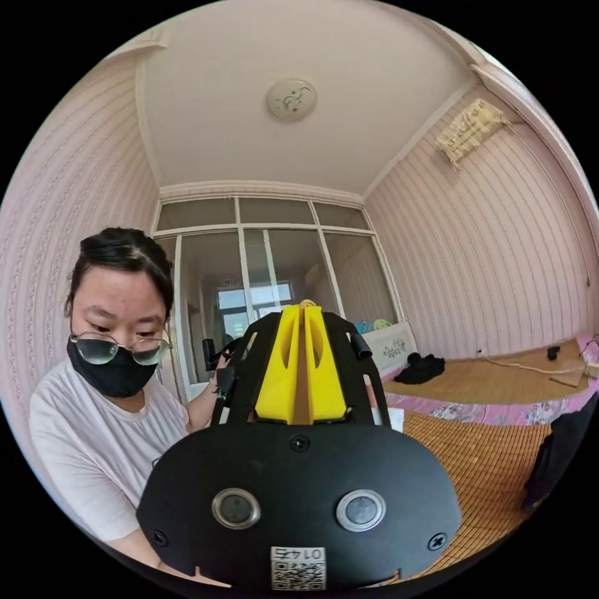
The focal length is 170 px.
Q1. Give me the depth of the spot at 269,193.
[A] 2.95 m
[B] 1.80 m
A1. [B] 1.80 m

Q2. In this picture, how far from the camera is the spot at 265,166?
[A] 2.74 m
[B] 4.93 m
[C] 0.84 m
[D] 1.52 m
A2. [D] 1.52 m

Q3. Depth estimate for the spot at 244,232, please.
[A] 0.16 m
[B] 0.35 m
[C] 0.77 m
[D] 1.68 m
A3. [D] 1.68 m

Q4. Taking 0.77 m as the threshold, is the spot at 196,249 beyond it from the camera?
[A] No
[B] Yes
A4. [B] Yes

